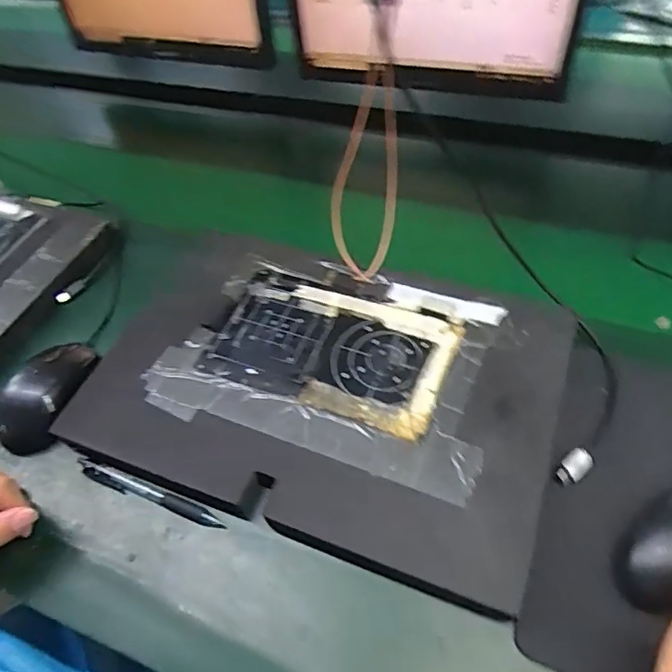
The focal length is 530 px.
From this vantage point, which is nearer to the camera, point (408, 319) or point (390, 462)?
point (390, 462)

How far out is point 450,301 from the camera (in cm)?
47.7

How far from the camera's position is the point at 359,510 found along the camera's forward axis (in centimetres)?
38.4

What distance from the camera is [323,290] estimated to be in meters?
0.502

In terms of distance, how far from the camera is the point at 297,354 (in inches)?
18.28

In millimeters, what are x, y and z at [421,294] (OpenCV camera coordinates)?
(78, -38, 483)

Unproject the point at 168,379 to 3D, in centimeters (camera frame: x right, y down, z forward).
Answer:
(-14.4, 3.8, 45.5)

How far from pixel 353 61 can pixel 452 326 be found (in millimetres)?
418

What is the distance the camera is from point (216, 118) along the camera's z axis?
2.649 feet

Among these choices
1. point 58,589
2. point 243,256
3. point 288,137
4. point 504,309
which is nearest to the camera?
point 58,589

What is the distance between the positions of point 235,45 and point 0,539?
658mm

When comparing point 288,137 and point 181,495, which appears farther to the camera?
point 288,137

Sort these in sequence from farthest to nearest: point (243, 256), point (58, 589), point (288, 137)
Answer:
1. point (288, 137)
2. point (243, 256)
3. point (58, 589)

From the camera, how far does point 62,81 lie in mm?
924

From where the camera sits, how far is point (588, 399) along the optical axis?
1.417 ft

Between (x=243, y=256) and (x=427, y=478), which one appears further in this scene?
(x=243, y=256)

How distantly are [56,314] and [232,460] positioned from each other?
0.272 meters

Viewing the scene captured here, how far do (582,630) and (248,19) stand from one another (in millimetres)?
737

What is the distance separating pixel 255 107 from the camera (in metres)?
0.813

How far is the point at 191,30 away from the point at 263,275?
1.459 ft

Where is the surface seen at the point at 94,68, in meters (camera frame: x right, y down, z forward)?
(-0.407, -0.450, 0.891)

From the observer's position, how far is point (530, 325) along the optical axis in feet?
1.520

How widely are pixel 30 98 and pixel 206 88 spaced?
34.8 cm
